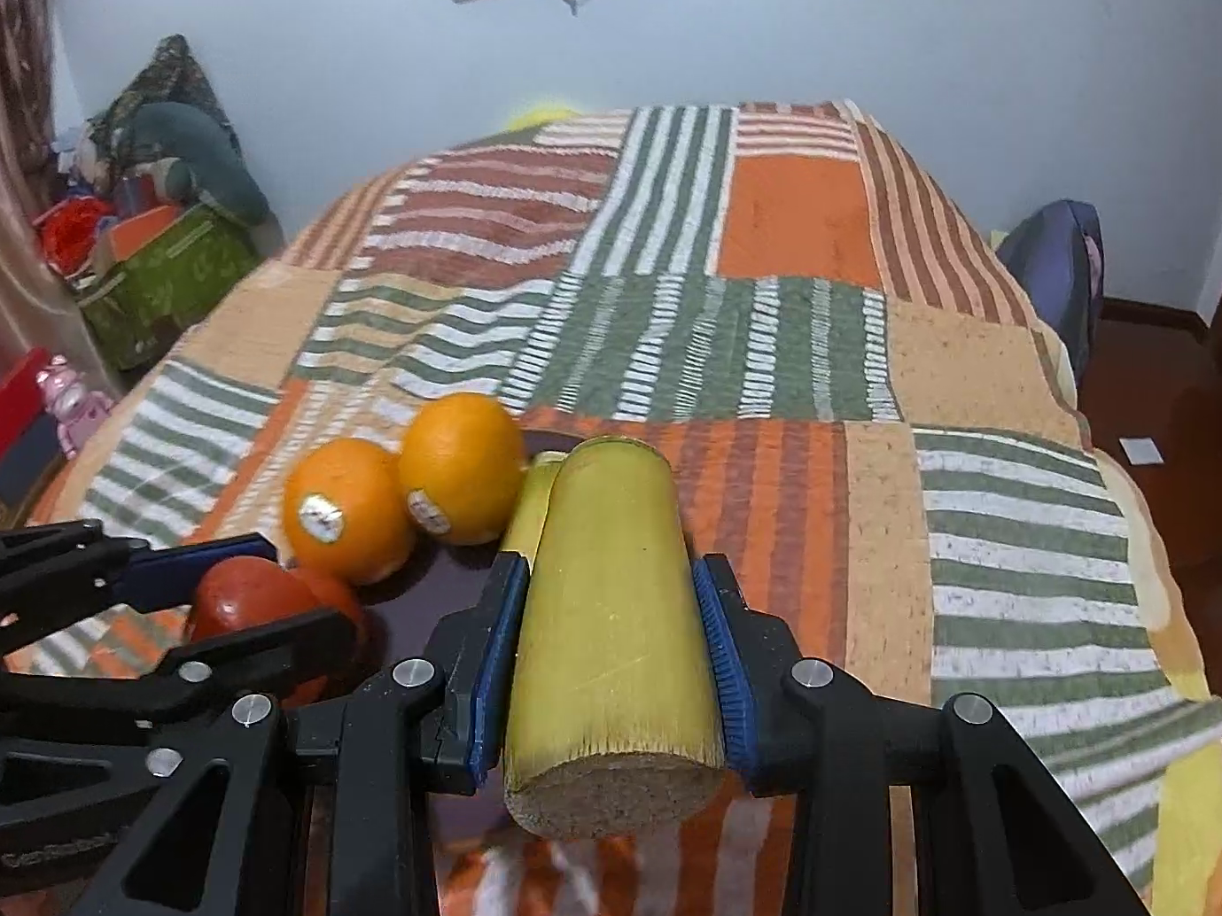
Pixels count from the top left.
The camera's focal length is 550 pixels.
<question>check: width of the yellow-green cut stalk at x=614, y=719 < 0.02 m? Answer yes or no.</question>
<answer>no</answer>
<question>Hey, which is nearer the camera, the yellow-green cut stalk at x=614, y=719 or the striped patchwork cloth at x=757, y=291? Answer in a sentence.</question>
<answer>It's the yellow-green cut stalk.</answer>
